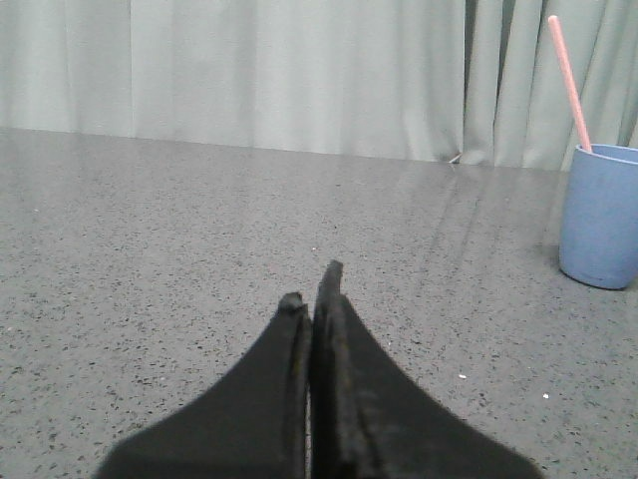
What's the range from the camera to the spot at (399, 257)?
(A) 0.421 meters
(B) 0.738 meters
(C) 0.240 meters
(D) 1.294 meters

(A)

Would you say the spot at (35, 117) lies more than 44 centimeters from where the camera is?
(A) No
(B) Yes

(B)

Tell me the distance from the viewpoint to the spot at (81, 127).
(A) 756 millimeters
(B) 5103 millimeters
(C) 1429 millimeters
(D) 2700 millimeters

(A)

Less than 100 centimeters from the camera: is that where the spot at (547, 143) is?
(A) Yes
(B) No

(A)

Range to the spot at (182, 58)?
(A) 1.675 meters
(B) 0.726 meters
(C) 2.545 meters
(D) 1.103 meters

(B)

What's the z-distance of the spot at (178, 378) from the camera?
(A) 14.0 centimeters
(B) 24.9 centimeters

(B)

